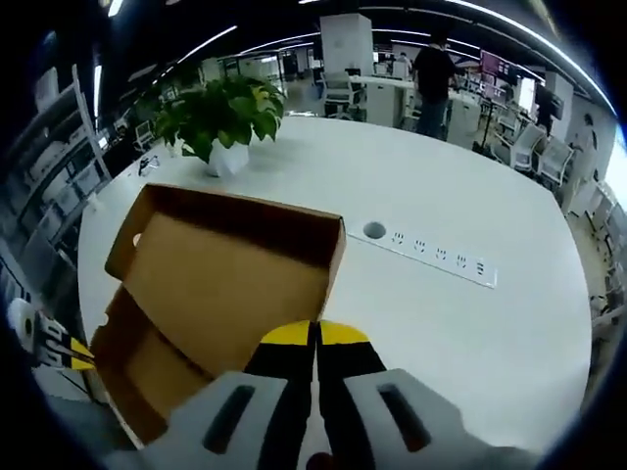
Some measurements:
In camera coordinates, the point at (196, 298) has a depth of 17.2 cm.
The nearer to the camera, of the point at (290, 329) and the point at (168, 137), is the point at (290, 329).
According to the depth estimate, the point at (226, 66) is 439.0 cm from the camera.
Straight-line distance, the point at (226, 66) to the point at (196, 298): 715.6 cm.
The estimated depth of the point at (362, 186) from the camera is 45.6 cm.
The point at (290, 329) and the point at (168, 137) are 57.9 cm apart.
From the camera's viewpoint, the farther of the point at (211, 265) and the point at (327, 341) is the point at (211, 265).
